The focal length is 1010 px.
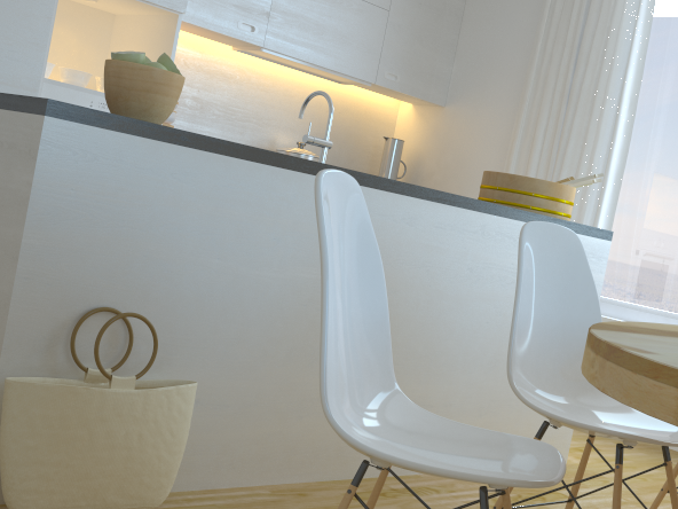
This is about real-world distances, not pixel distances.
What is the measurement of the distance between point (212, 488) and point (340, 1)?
10.8ft

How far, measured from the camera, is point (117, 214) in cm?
252

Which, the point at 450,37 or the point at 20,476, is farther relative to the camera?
the point at 450,37

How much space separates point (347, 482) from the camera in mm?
3168

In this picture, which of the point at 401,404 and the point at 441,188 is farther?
the point at 441,188

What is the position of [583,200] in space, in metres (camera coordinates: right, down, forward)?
(1.27, -0.28, 5.18)

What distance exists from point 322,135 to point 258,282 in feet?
10.8

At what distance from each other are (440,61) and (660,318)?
2067 millimetres

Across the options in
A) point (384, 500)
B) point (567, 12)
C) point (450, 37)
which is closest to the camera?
point (384, 500)

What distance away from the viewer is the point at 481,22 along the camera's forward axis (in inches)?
235

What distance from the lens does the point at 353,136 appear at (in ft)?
20.3

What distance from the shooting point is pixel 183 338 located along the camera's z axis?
270cm

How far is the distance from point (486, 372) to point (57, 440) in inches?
66.3

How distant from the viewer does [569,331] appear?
101 inches

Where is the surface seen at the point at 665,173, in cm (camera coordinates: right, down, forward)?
(167, -41, 506)

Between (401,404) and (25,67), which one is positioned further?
(25,67)

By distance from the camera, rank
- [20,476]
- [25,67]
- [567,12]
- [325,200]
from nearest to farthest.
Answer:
[325,200], [20,476], [25,67], [567,12]

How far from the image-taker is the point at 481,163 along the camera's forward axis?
5852 mm

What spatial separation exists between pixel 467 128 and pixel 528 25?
27.1 inches

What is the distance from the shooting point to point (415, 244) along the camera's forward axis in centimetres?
323

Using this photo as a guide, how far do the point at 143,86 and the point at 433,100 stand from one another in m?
3.63

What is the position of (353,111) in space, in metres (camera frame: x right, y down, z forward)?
(0.09, -0.86, 6.15)

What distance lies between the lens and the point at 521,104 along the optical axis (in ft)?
18.4
